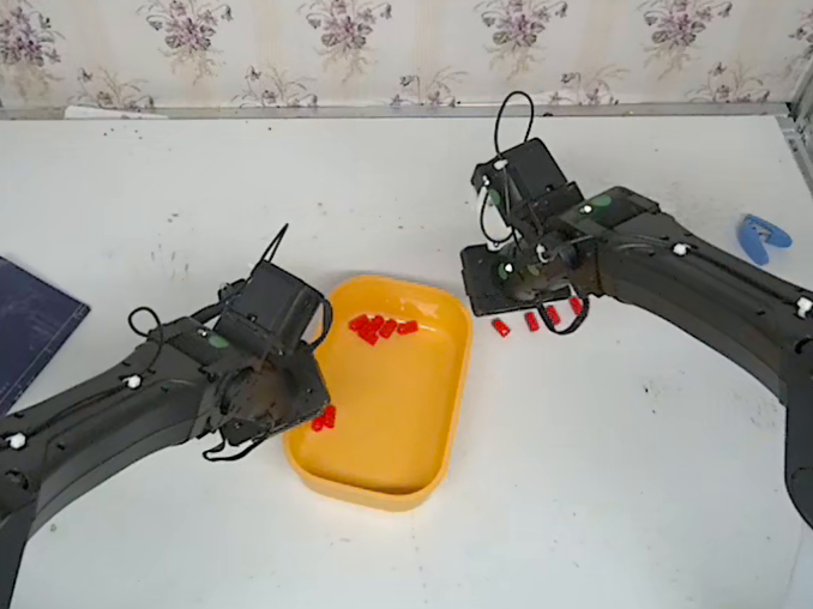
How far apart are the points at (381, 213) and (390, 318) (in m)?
0.161
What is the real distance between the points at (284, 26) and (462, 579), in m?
0.709
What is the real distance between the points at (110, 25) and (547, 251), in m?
0.728
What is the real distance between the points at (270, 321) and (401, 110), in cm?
63.0
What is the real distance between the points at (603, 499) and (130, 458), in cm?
52.7
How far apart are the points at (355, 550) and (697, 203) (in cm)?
62.0
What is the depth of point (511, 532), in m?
0.859
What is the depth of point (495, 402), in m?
0.952
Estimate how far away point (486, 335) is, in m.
0.996
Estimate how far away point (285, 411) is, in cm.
77.4
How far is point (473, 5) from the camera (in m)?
1.153
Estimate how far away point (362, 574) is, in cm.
83.8
